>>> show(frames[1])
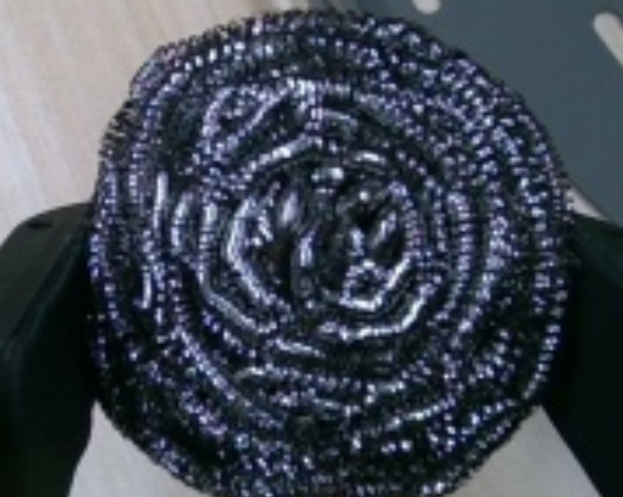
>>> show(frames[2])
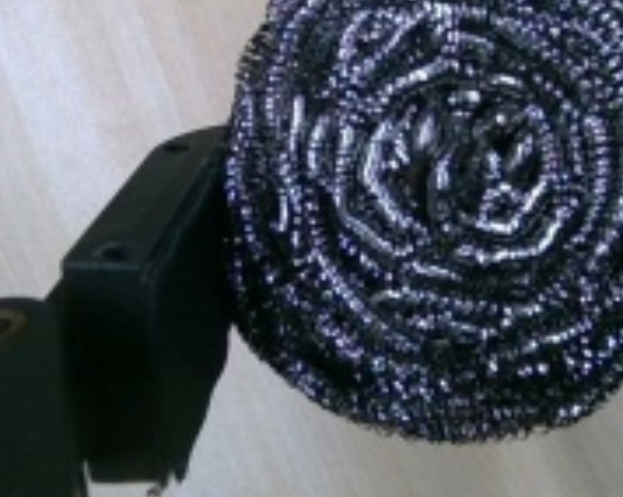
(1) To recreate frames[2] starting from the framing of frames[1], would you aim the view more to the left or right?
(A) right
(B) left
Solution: B
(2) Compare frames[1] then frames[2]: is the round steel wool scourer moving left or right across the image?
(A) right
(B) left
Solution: A
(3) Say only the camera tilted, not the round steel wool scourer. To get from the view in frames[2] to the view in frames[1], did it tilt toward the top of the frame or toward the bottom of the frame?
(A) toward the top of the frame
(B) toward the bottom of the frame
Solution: A
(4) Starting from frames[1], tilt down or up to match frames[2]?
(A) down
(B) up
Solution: A
